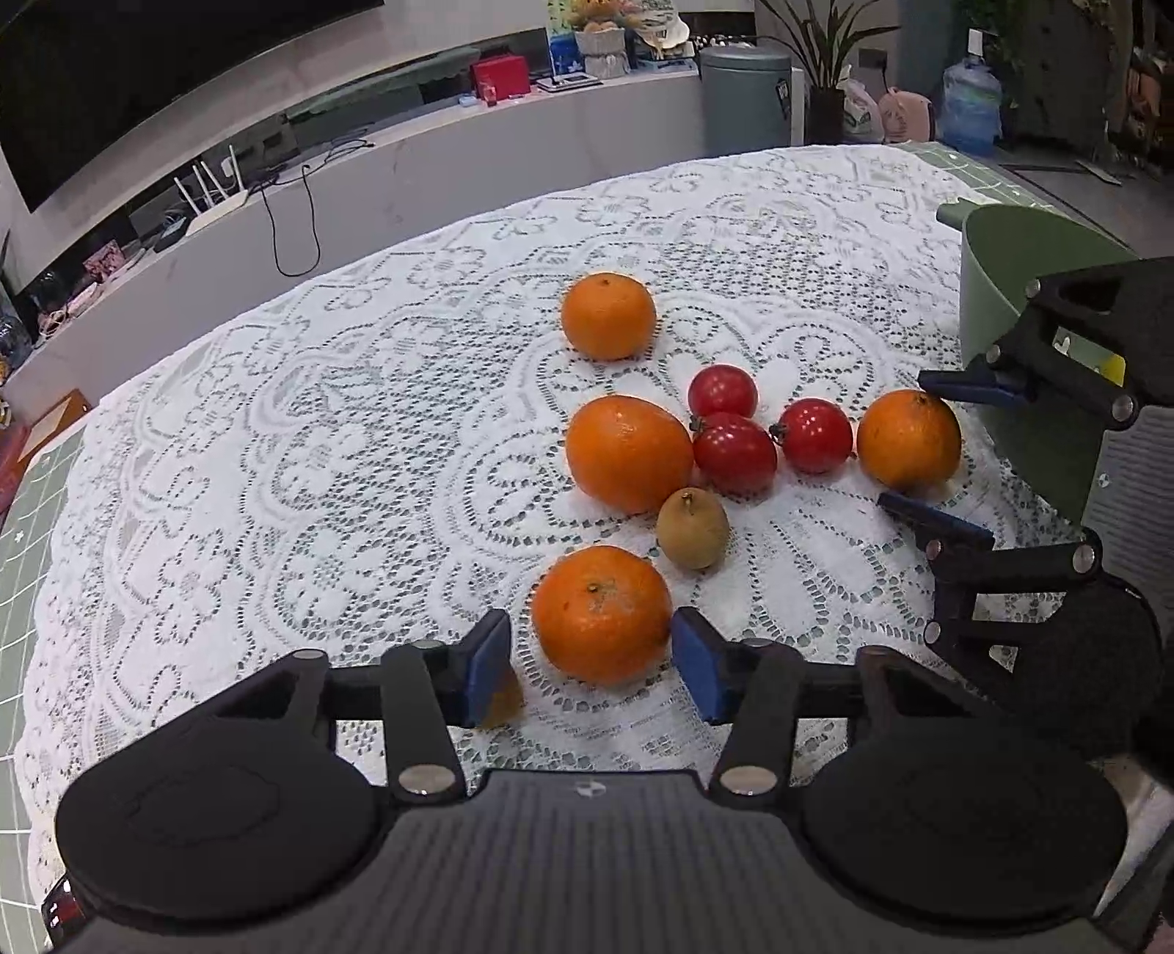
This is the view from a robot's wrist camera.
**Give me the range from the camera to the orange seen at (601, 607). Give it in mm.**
153

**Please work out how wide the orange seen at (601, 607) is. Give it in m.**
0.041

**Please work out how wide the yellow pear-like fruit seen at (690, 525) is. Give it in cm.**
2.5

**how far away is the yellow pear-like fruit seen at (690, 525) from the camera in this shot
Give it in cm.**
18.1

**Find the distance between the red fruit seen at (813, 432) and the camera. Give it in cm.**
19.7

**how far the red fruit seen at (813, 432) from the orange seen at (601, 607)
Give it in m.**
0.108

